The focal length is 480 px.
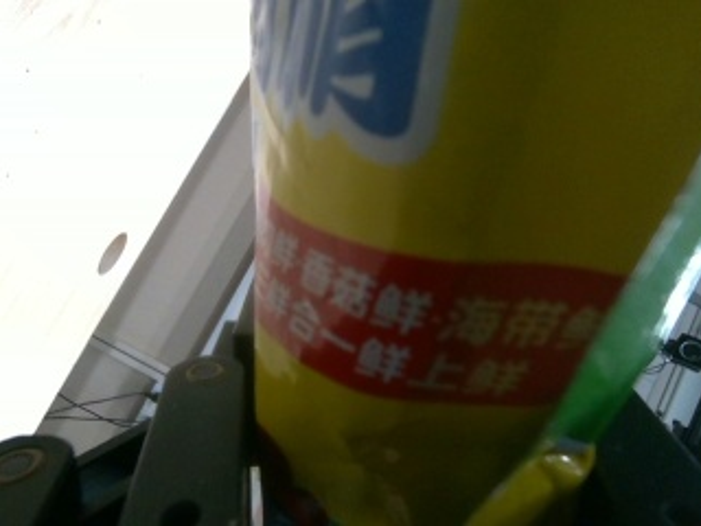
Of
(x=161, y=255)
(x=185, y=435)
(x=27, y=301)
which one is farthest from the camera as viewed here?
(x=161, y=255)

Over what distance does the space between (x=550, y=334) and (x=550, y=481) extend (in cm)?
2.2

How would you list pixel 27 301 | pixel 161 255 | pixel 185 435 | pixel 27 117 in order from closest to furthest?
1. pixel 185 435
2. pixel 27 117
3. pixel 27 301
4. pixel 161 255

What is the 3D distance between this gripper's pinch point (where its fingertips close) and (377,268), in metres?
0.060

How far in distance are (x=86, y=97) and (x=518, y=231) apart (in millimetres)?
321

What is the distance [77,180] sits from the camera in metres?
0.335

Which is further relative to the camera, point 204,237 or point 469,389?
point 204,237

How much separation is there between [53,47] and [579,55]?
28.2 cm

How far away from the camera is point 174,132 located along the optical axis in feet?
1.504

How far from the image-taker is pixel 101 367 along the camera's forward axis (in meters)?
1.525

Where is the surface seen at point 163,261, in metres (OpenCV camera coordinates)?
(-0.601, -0.004, 1.492)

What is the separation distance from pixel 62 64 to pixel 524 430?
11.62 inches

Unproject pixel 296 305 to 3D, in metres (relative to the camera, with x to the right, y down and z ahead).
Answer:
(-0.007, 0.005, 0.060)

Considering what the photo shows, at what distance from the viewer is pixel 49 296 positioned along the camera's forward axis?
390 millimetres

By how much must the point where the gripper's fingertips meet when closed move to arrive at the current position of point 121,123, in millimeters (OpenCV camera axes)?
(-176, -113, 238)

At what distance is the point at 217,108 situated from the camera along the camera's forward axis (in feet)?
1.812

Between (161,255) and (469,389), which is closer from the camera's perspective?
(469,389)

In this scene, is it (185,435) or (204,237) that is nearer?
(185,435)

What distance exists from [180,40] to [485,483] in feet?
1.313

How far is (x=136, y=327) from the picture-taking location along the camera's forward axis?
5.002ft

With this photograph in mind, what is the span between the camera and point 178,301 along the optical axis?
1.543 m

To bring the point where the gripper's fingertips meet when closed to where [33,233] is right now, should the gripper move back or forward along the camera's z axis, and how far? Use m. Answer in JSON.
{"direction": "forward", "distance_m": 0.203}

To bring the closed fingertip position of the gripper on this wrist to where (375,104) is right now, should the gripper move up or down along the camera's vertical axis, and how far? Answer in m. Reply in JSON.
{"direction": "up", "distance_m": 0.022}

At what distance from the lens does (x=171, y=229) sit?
4.828 feet

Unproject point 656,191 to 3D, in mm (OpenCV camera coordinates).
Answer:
(30, -7, 49)

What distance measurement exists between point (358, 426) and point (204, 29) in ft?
1.392

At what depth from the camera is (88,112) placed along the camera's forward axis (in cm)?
30.2
